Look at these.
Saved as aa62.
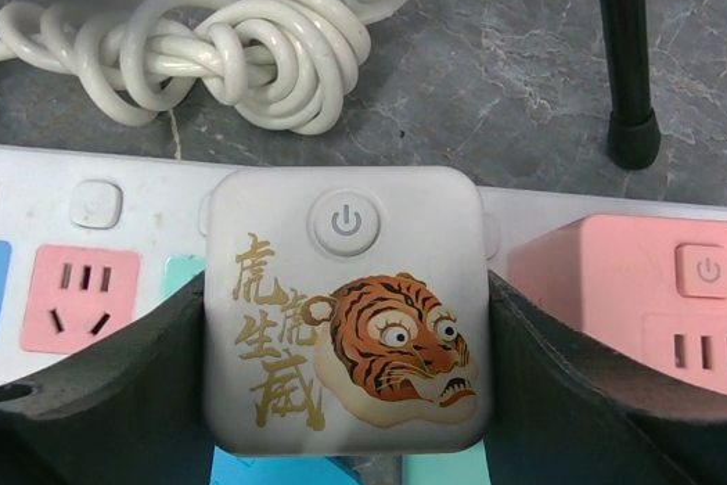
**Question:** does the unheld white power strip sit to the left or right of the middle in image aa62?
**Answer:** Left

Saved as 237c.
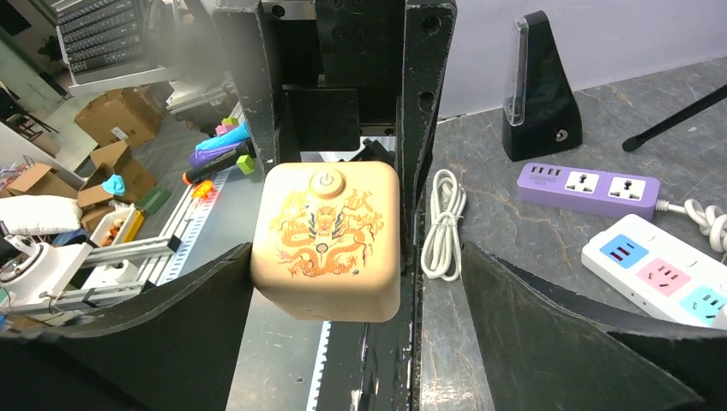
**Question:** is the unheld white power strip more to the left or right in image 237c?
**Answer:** Right

